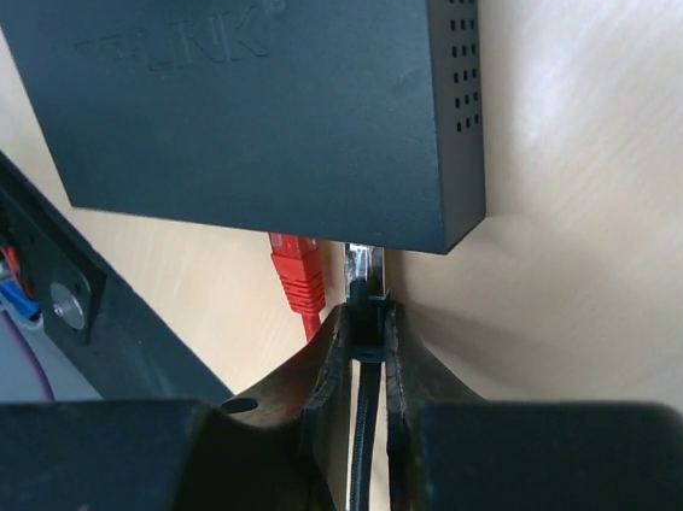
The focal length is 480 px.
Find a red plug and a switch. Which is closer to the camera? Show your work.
Red plug: at (296, 269), depth ≈ 14.7 cm
Switch: at (241, 82), depth ≈ 11.0 cm
Compare the depths: 11.0 < 14.7
Closer to the camera: switch
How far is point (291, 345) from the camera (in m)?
0.184
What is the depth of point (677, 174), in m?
0.096
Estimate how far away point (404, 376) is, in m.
0.088
